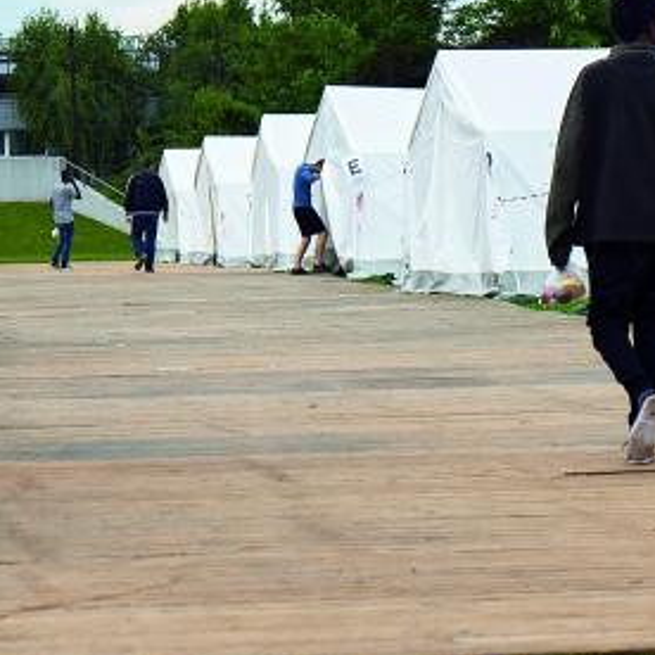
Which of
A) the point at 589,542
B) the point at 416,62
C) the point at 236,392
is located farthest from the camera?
the point at 416,62

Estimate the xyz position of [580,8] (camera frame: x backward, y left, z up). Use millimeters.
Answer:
(-62899, -8040, 10142)

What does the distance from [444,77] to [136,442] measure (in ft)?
49.9

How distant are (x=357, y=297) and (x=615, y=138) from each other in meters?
15.0

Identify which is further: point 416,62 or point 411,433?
point 416,62

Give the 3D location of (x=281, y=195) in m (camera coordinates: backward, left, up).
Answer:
(-36.57, 0.85, 2.43)

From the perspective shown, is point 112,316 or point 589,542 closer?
point 589,542

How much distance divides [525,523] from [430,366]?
6333 millimetres

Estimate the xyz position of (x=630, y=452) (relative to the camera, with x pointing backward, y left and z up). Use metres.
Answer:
(-7.81, -1.17, -0.48)

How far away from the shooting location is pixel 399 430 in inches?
360

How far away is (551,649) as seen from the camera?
15.0 feet

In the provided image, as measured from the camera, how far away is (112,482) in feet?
24.5

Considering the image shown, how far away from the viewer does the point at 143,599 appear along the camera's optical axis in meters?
5.21

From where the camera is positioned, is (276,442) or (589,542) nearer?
(589,542)

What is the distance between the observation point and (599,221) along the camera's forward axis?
783cm

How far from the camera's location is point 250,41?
71.6 meters

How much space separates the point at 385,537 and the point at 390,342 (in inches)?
348

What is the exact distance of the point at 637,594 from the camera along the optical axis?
524 cm

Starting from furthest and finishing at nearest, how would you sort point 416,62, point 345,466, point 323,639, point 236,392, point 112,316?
point 416,62
point 112,316
point 236,392
point 345,466
point 323,639

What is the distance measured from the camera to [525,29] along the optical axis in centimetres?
6568

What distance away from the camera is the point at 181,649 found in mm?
4585

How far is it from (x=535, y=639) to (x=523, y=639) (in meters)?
0.03

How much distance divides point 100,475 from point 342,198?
886 inches
